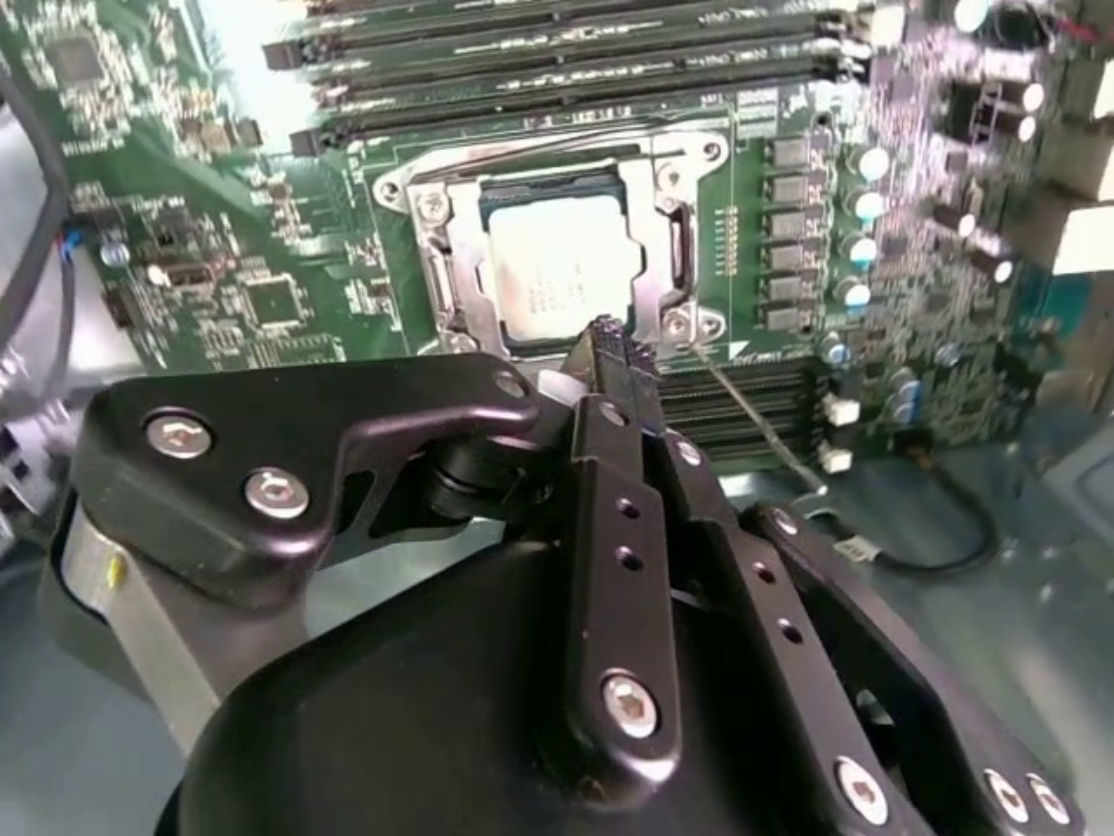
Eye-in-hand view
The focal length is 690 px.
Can I get the width of the chip at (75, 60)? Use centimeters.
1.3 centimeters

Tell me the distance from the viewpoint to the CPU socket. Use centimeters.
20.2 centimeters

What's the camera's distance to the motherboard? Use centimeters.
20.4 centimeters

Estimate the camera's range to the chip at (75, 60). Use centimeters.
18.1 centimeters

